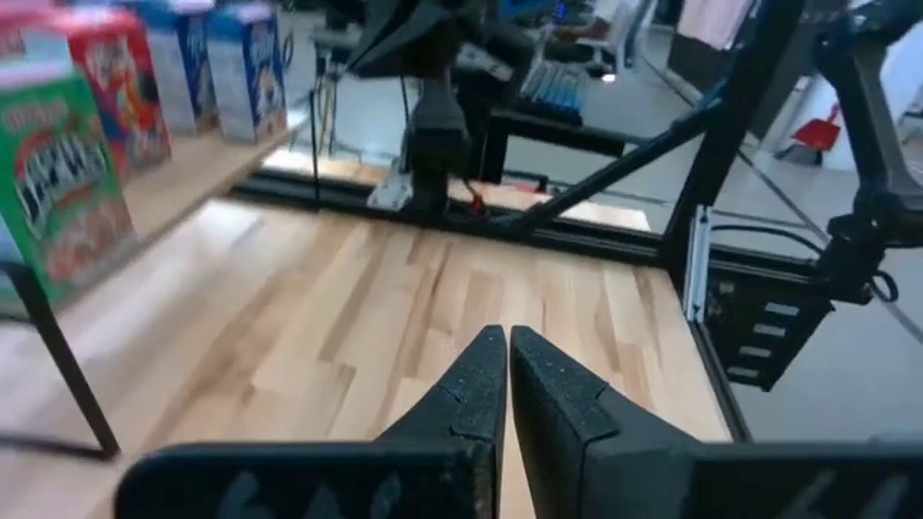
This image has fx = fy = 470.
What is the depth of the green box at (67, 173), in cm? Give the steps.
True size ~ 13.4 cm
Edges: (67, 64), (67, 296)
Size in the image = 296 - 64 = 232 px
Distance from the camera = focal length * true size / size in the image = 470 * 13.4 / 232 = 27.1 cm
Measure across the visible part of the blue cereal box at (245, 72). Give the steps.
True size ~ 7.3 cm
Edges: (214, 77), (281, 68)
Size in the image = sqrt((281 - 214)**2 + (77 - 68)**2) = 68 px
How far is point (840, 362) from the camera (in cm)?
183.4
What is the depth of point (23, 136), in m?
0.24
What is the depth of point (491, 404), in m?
0.07
